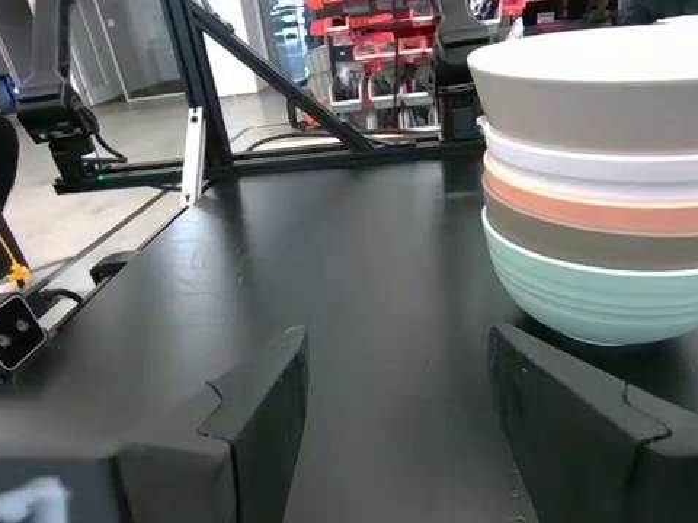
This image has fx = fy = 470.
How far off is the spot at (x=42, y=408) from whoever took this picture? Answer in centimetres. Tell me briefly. 30 cm, roughly.
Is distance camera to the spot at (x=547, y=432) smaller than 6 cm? No.
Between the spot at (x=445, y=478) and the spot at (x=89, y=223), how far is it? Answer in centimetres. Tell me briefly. Around 297 cm, point to point.
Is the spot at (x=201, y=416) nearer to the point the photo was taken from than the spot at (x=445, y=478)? Yes.
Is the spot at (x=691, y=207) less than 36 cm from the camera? Yes.
